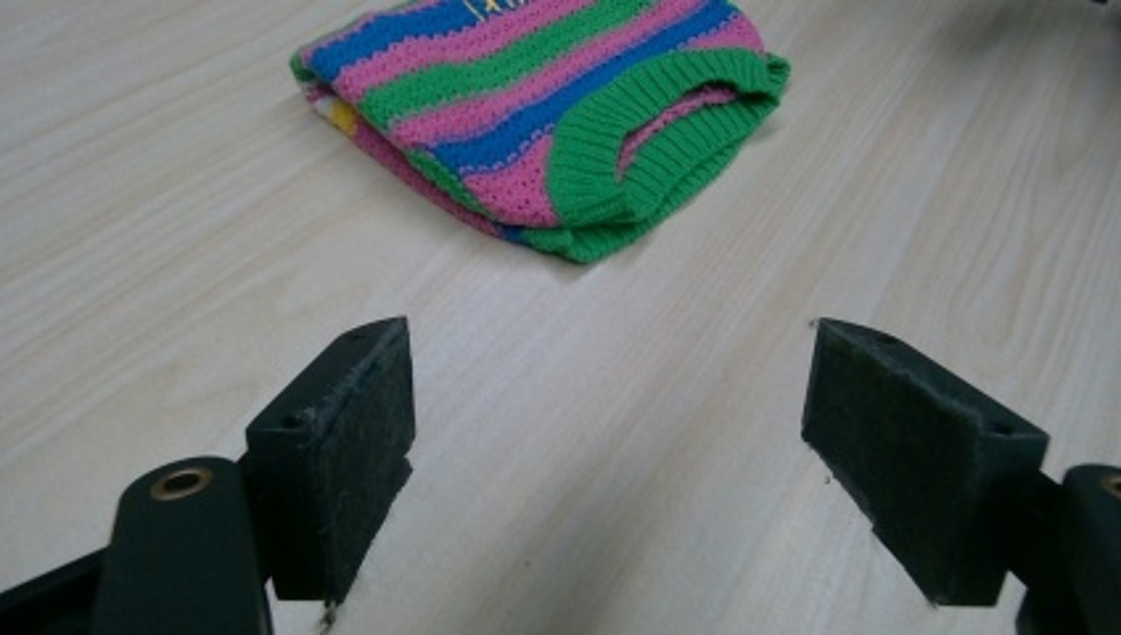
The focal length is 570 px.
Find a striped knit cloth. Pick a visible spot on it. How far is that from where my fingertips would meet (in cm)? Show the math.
Where the fingertips would meet: pixel (612, 350), depth ≈ 11.2 cm
Striped knit cloth: pixel (559, 112), depth ≈ 19.9 cm
Forward = object depth - fingertip depth = 19.9 - 11.2 = 8.7 cm
Right of the fingertips ≈ -1.0 cm
Down from the fingertips ≈ -7.8 cm
Straight-line distance = sqrt(forward^2 + right^2 + down^2) = sqrt(8.7^2 + (-1.0)^2 + (-7.8)^2) = 11.7 cm
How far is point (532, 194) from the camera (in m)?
0.179
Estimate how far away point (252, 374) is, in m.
0.157
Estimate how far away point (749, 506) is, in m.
0.146
